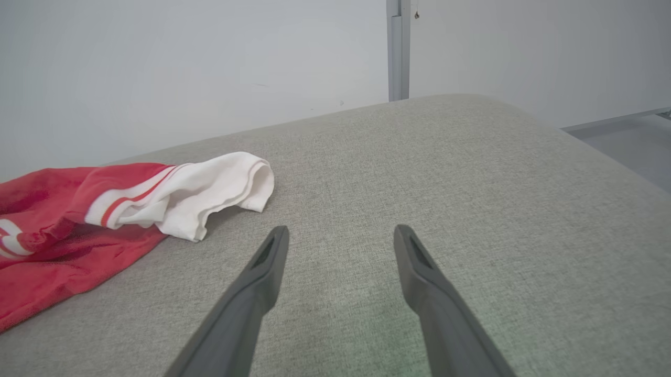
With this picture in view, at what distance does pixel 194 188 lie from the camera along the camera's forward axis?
7.73 inches

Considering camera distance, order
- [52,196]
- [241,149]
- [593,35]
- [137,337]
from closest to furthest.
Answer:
[137,337], [52,196], [241,149], [593,35]

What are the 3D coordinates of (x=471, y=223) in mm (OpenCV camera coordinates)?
(95, 25, 180)

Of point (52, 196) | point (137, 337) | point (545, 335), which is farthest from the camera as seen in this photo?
point (52, 196)

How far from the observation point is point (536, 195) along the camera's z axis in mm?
197

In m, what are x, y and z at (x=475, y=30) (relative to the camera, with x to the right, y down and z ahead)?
(0.311, -0.349, 0.563)

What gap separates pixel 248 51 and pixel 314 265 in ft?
1.457

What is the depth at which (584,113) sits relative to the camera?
74.5 cm

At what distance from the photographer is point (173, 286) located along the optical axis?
170 mm

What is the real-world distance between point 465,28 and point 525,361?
25.40 inches

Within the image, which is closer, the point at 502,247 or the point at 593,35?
the point at 502,247

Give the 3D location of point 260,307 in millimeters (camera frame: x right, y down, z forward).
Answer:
(-22, 36, 77)

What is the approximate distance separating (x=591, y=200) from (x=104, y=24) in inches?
25.91

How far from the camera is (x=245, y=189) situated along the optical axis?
201mm

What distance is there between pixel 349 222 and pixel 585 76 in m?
0.891

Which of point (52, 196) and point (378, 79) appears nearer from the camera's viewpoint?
point (52, 196)

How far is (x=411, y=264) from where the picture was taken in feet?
0.280

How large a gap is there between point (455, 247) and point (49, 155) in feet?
2.390

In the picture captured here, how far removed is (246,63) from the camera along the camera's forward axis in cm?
47.7

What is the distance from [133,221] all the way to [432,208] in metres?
0.216

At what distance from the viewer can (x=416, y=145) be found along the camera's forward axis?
0.267 m

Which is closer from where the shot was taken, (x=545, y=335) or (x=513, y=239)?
(x=545, y=335)

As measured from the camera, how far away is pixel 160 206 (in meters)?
0.184
